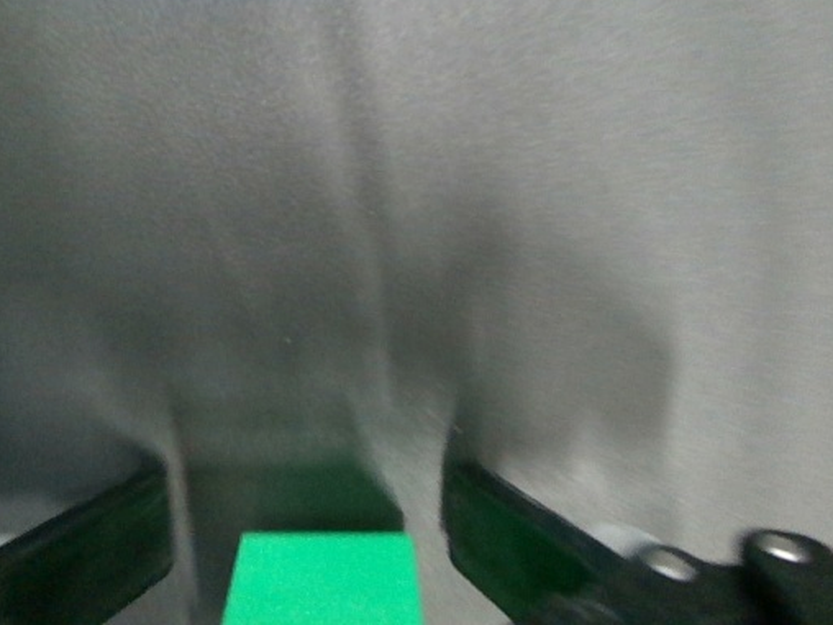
Quick sanity check: is the dark block at (294, 492) closer than 0.05 m to the end effector tips? Write 1 for yes and 0 for no. -> 1
State the distance between the gripper fingertips and the green cube at (320, 581). -> Around 0.050 m to the green cube at (320, 581).
